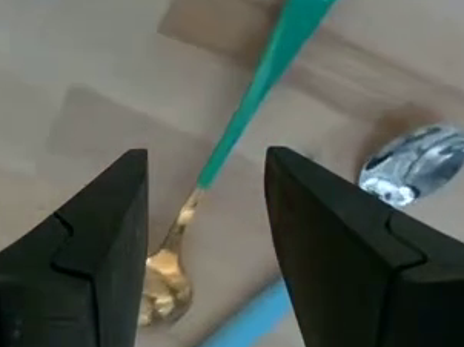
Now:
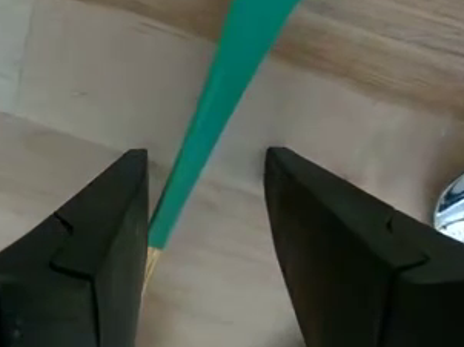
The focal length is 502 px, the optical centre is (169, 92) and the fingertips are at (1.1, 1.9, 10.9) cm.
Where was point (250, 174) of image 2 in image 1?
[257, 151]
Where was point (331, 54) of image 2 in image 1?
[310, 83]
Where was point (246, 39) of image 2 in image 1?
[267, 68]
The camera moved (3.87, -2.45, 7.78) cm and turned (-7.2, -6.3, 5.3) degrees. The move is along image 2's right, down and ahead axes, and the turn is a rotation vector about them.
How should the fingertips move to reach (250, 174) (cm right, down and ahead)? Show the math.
In image 1: (257, 151)
Lens distortion: small
With the camera's turn undone = (257, 151) rotated by (7.2, 6.3, -5.3) degrees = (317, 77)
Parallax in y = 77 - 174 = -97 px
Pixels from centre = 77 - 92 = -15 px
Depth = (focal length * move down - pixels from centre * move ahead) / parallax = (502 * (-2.45) - (-15) * 7.78) / (-97) = (-1229.9 - (-116.7)) / (-97) = -1113.2 / (-97) = 11.5 cm
Right of the camera = (x - centre x) * depth / focal length = (250 - 169) * 11.5 / 502 = 1.9 cm
Down from the camera = (y - centre y) * depth / focal length = (174 - 92) * 11.5 / 502 = 1.9 cm
Offset = (right, down, depth) - fingertips = (1.9, 1.9, 11.5) - (1.1, 1.9, 10.9) = (0.8, 0.0, 0.6) cm
If I closed now, would that point be between the fingertips? yes
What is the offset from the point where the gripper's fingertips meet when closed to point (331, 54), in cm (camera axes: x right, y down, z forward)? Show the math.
In image 1: (310, 83)
Lens distortion: small
With the camera's turn undone = (310, 83) rotated by (7.2, 6.3, -5.3) degrees = (369, 1)
Parallax in y = 1 - 54 = -53 px
Pixels from centre = 1 - 92 = -91 px
Depth = (focal length * move down - pixels from centre * move ahead) / parallax = (502 * (-2.45) - (-91) * 7.78) / (-53) = (-1229.9 - (-707.98)) / (-53) = -521.92 / (-53) = 9.8 cm
Right of the camera = (x - centre x) * depth / focal length = (331 - 169) * 9.8 / 502 = 3.2 cm
Down from the camera = (y - centre y) * depth / focal length = (54 - 92) * 9.8 / 502 = -0.7 cm
Offset = (right, down, depth) - fingertips = (3.2, -0.7, 9.8) - (1.1, 1.9, 10.9) = (2.1, -2.6, -1.1) cm
If I closed now, would that point be between the fingertips? no
